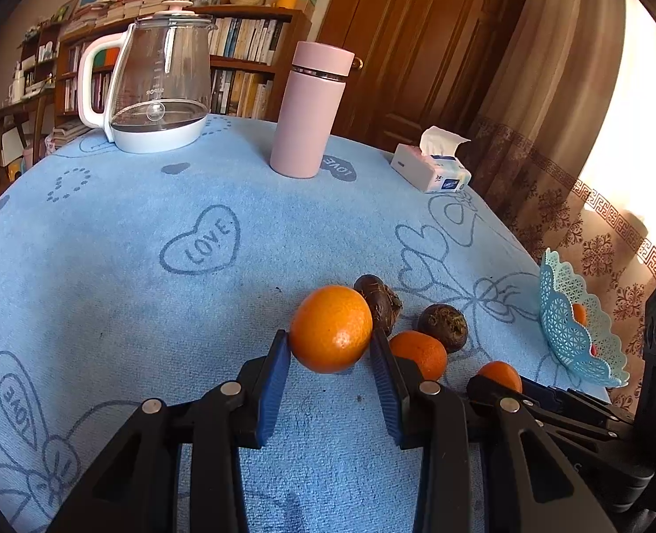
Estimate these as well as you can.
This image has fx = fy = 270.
Q: How far is the pink flask at <308, 108> from me, looking through this camera?
A: Maybe 0.252 m.
Q: How far is the tissue box at <430, 167> from me, looking through this camera?
A: Maybe 0.373 m.
Q: How far is the surface at <340, 345> from me, looking through this camera?
A: Maybe 0.105 m.
Q: How far is the surface at <178, 381> from me, looking through this camera?
A: Maybe 0.116 m.
Q: How far is the surface at <253, 180> from me, looking through this camera?
A: Maybe 0.273 m.
Q: How far is the surface at <183, 175> from me, looking through this camera?
A: Maybe 0.239 m.
Q: The surface at <333, 38> — depth?
A: Looks like 0.887 m.
